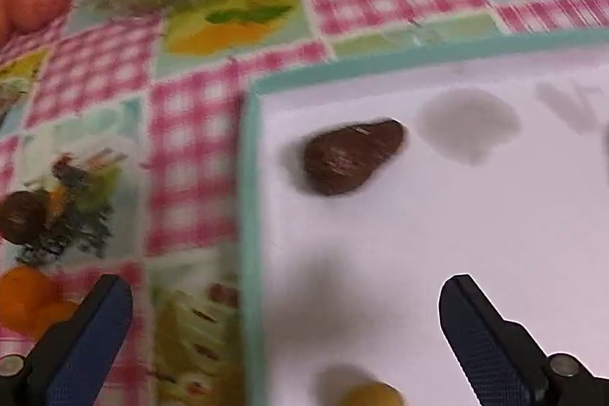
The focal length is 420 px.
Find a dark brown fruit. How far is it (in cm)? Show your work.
Location: (343, 156)
Edge pixels: (346, 126), (365, 181)
Size in the image = √((365 - 346)² + (181 - 126)²) = 58 px
True size ≈ 2.7 cm
Depth = focal length · true size / size in the image = 420 · 2.7 / 58 = 19.6 cm
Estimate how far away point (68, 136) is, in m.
0.28
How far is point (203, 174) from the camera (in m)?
0.24
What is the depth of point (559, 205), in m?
0.17
